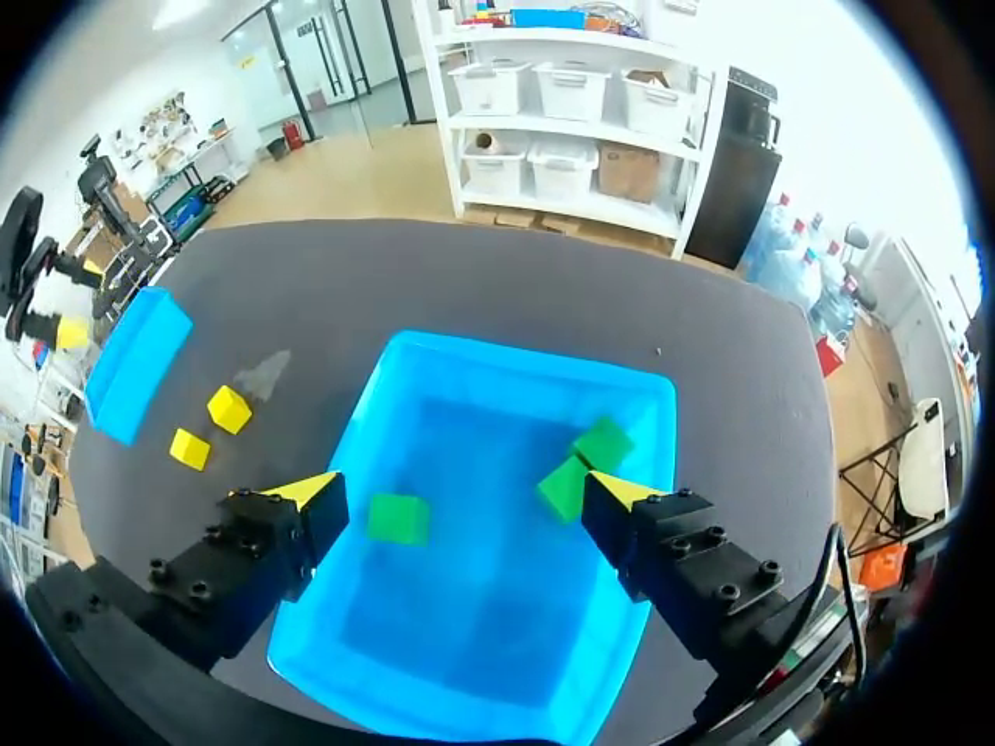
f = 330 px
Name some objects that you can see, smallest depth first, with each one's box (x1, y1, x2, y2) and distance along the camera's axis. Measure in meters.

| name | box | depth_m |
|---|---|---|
| blue plastic tray | [269, 331, 676, 744] | 0.156 |
| green cube | [538, 455, 588, 522] | 0.169 |
| green cube | [367, 493, 429, 546] | 0.173 |
| green cube | [572, 417, 634, 474] | 0.178 |
| yellow cube | [208, 385, 252, 434] | 0.237 |
| white plastic bin | [529, 140, 599, 200] | 1.164 |
| brown cardboard box | [599, 141, 661, 204] | 1.172 |
| white plastic bin | [463, 132, 529, 194] | 1.278 |

